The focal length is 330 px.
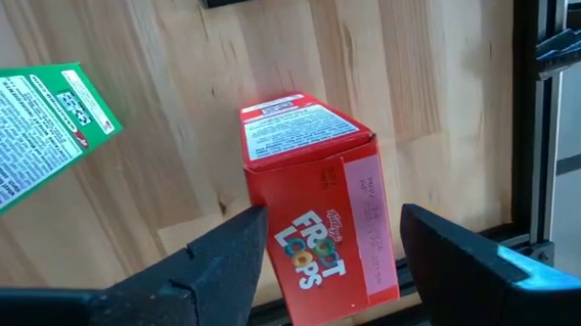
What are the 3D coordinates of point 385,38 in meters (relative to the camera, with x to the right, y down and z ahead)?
(0.061, -0.080, 0.212)

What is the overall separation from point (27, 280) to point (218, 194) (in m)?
0.136

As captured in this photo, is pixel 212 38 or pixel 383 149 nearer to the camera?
pixel 212 38

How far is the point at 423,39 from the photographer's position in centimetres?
21.6

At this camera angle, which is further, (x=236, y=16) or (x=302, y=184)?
(x=236, y=16)

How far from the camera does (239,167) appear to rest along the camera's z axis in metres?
0.222

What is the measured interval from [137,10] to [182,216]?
127 millimetres

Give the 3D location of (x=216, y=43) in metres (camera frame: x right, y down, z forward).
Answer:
(-0.043, -0.070, 0.195)

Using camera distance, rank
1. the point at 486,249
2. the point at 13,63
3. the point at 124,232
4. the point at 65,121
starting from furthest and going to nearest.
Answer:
the point at 124,232, the point at 13,63, the point at 65,121, the point at 486,249

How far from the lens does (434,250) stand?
0.271 ft

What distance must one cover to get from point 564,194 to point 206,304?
174.9cm

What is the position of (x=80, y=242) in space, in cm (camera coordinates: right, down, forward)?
(-13.7, 5.2, 21.8)

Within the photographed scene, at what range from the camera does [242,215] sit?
3.78 inches

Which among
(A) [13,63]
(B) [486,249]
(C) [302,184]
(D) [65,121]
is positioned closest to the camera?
(B) [486,249]

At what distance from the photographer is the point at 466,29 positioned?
0.219 m

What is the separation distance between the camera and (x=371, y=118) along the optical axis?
22.7cm

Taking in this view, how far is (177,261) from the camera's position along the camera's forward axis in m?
0.068

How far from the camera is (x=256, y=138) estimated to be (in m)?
0.125

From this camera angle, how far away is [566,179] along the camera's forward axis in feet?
4.391

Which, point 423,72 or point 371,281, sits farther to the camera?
point 423,72

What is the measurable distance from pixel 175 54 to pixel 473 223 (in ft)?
0.846

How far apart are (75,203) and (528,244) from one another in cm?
34.0

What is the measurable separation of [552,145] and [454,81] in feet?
0.306
